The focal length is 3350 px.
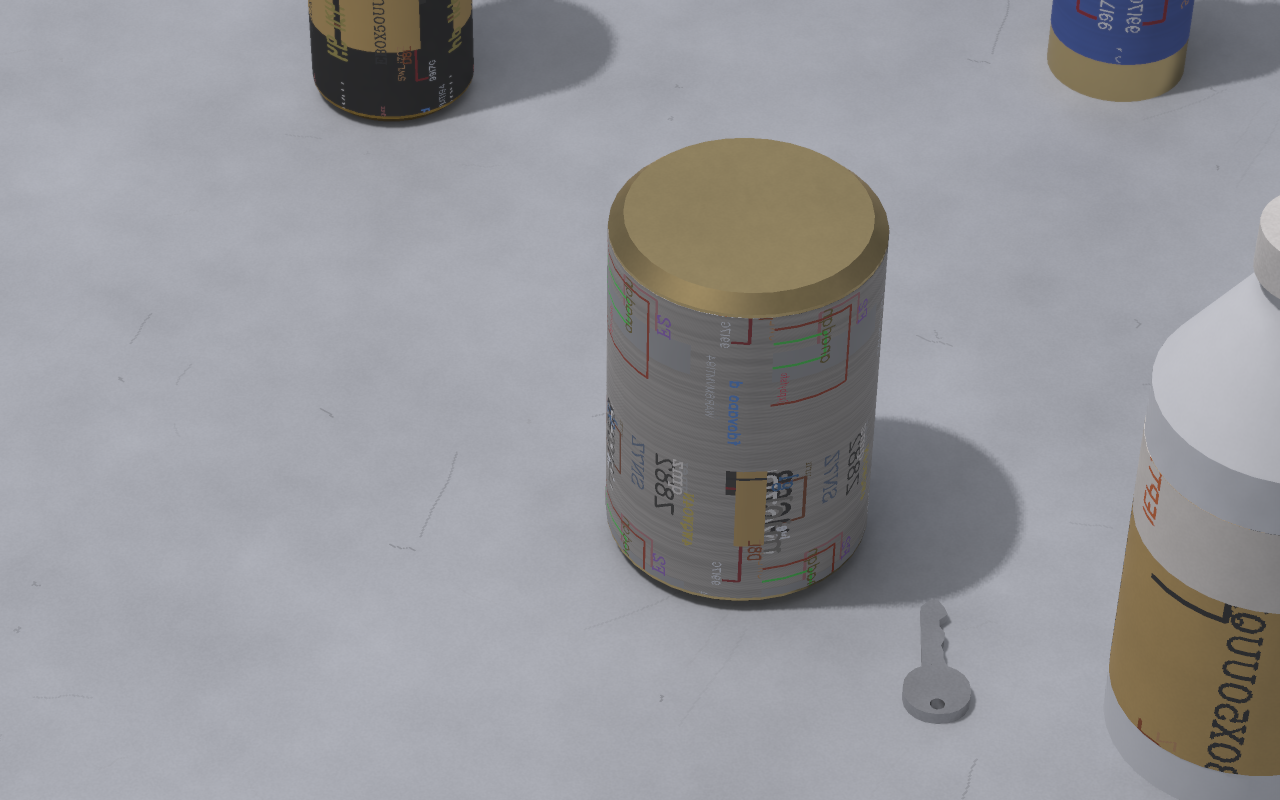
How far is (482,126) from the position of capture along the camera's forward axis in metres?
1.091

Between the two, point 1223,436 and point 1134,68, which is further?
point 1134,68

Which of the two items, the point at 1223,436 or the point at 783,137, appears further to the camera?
the point at 783,137

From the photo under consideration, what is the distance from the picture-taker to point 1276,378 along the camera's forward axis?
79.2 centimetres

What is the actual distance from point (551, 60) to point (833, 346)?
0.915ft

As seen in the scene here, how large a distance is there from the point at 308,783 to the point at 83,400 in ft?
0.555

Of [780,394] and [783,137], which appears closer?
[780,394]

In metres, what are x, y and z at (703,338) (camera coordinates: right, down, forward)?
(0.016, -0.016, 0.862)

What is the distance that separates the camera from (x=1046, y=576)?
3.071ft

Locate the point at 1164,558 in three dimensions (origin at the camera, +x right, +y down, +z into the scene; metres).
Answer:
(0.130, 0.039, 0.832)

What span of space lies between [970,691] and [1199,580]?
9.3cm

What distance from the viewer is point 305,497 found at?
957mm

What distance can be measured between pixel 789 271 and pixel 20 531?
0.239 metres

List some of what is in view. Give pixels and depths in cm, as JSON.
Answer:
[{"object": "can", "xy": [742, 366], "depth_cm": 86.6}]

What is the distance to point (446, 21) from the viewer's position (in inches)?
42.16

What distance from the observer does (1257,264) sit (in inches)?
31.14

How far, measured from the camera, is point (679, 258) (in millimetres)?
865

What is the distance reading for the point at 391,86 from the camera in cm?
107.8
